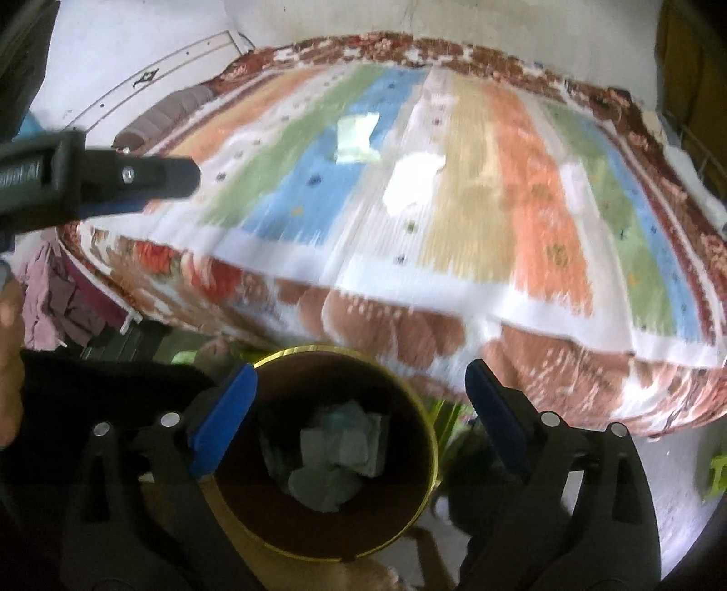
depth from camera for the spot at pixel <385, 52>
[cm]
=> Roughly 80.3 cm from the viewpoint.
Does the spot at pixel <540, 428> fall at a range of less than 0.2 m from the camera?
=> Yes.
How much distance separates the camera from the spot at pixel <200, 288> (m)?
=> Maybe 0.332 m.
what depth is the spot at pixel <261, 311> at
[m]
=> Close to 0.309 m.
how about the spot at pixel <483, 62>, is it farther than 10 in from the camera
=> Yes.
